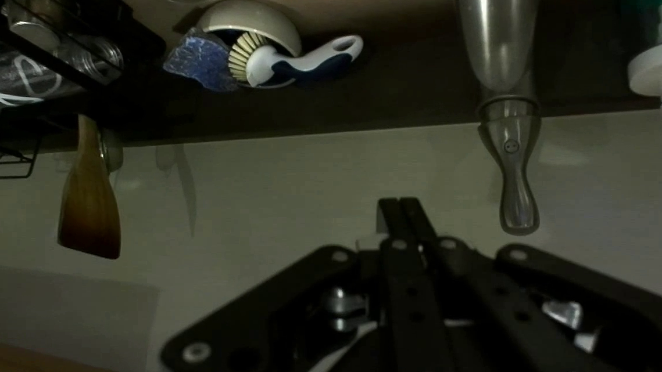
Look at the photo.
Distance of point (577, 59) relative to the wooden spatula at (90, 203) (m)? 0.531
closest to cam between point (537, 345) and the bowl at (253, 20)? point (537, 345)
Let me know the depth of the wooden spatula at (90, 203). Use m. 0.463
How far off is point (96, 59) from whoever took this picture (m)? 0.485
